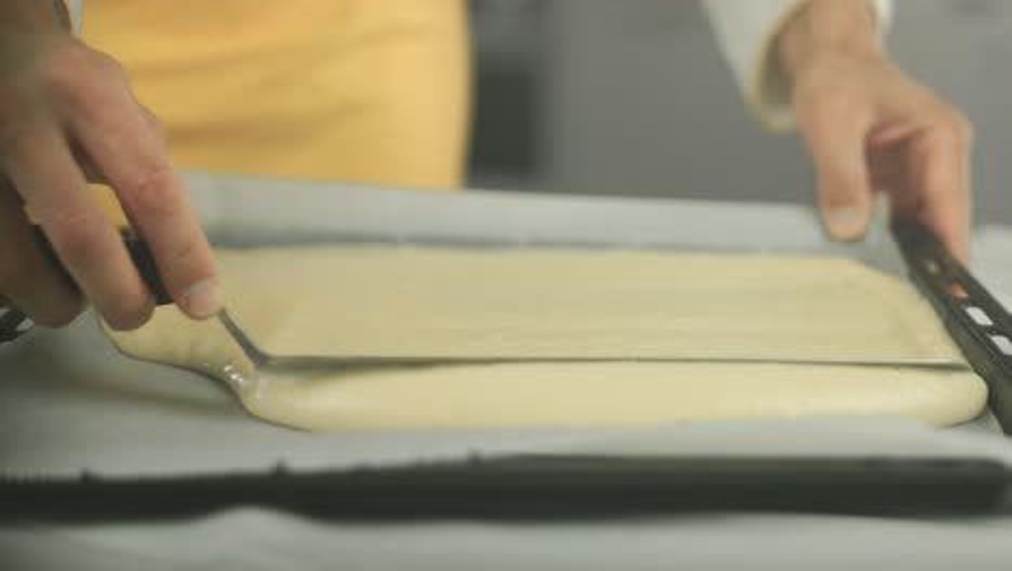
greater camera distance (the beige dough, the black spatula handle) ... the beige dough
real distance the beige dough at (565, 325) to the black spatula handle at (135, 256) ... 19.0 cm
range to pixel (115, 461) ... 54.8 cm
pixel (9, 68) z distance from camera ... 53.1 cm
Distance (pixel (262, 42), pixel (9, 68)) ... 41.1 cm
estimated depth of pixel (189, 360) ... 65.3 cm
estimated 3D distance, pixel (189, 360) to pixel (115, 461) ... 10.9 cm
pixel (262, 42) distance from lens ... 93.6 cm
